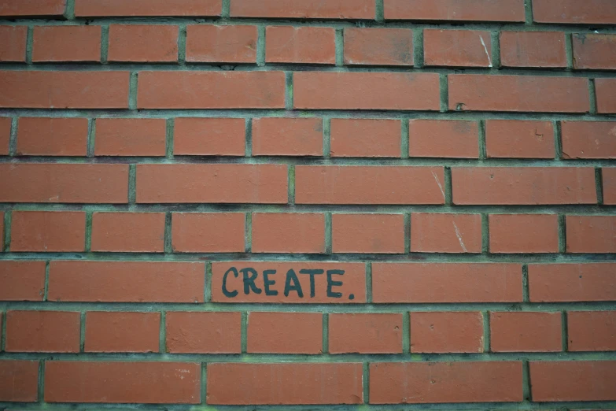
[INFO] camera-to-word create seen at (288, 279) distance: 87 cm.
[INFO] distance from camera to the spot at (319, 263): 87 cm.
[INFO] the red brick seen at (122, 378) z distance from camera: 86 cm.
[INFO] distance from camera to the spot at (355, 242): 88 cm.
